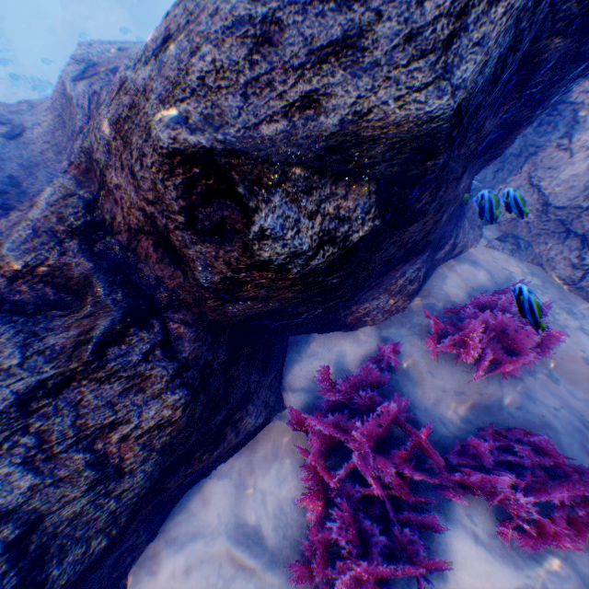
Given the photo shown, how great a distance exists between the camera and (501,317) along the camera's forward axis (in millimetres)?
3375

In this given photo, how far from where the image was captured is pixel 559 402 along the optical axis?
3496 millimetres

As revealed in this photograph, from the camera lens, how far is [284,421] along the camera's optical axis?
11.7 ft

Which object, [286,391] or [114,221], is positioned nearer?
[114,221]

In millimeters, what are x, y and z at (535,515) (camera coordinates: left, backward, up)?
(-1824, -2232, -1678)

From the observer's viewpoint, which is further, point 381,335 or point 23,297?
point 381,335

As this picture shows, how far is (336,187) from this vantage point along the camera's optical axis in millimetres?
1866

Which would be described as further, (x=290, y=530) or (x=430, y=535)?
(x=290, y=530)

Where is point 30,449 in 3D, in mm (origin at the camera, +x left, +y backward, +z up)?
(1736, -1939, -1021)

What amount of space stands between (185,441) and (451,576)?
2.47 metres

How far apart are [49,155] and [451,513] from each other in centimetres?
687

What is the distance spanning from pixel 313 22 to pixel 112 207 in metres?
1.82

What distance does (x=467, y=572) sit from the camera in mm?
2414

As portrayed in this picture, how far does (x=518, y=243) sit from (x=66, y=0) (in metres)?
45.5

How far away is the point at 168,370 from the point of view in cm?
230

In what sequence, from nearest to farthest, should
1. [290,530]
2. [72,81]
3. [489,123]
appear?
[489,123]
[290,530]
[72,81]

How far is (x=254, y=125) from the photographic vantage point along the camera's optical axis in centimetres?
152

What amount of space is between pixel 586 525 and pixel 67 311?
4.65 meters

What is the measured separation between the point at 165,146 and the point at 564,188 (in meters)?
5.75

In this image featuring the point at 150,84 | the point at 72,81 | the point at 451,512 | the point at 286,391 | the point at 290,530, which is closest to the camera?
the point at 150,84

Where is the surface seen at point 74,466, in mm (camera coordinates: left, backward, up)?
(1494, -1996, -1163)

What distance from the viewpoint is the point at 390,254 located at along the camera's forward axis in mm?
2752

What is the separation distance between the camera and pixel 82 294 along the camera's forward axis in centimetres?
242
